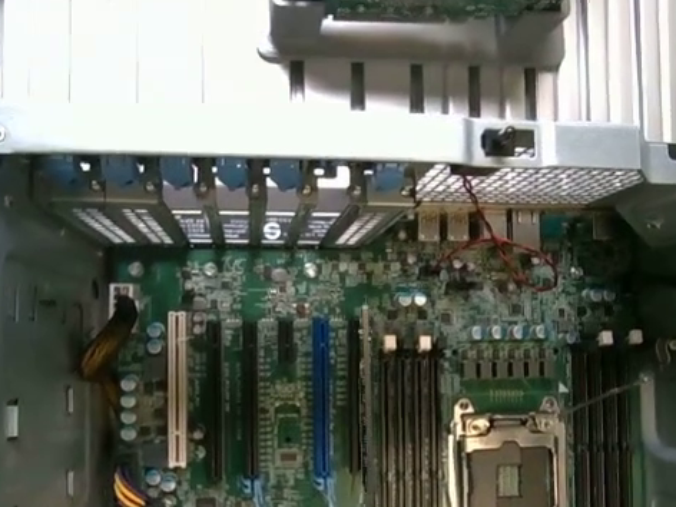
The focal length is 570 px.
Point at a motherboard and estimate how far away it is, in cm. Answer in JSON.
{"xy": [426, 374], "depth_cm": 33.9}
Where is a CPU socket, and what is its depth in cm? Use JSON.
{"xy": [507, 459], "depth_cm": 34.5}
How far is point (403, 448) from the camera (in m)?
0.336
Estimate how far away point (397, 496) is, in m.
0.335
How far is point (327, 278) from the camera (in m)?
0.338
